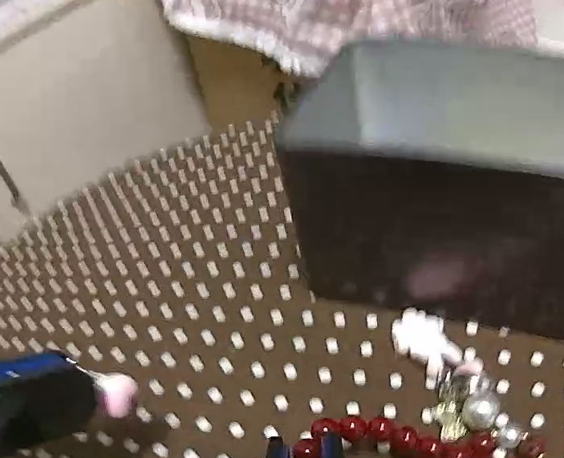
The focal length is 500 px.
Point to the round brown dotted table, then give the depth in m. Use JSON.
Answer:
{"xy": [150, 324], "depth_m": 0.194}

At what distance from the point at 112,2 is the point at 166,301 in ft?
2.51

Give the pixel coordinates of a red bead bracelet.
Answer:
[391, 440]

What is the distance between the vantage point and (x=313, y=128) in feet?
0.56

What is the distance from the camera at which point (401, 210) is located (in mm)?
144

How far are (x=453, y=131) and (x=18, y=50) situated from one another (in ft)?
2.24

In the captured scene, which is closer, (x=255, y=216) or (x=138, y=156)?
(x=255, y=216)

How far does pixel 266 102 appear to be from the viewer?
95.0 centimetres

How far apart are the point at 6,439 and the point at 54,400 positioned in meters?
0.02

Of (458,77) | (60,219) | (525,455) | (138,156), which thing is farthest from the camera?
(138,156)

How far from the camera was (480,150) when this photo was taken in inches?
8.56

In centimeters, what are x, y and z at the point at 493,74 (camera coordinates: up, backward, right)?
(6.9, -19.1, 8.7)

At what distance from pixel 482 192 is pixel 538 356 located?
65 mm

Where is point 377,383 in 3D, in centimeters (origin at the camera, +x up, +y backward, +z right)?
(-5.0, -15.4, 3.1)

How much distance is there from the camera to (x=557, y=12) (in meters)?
1.15

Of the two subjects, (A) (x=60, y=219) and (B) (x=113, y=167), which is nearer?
(A) (x=60, y=219)

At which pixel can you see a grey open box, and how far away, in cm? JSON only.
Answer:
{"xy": [511, 196], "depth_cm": 12.4}

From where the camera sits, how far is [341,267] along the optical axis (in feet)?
0.56

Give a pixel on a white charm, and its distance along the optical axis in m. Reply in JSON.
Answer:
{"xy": [419, 336], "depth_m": 0.156}

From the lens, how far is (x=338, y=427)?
0.464 ft

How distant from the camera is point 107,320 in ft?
0.66
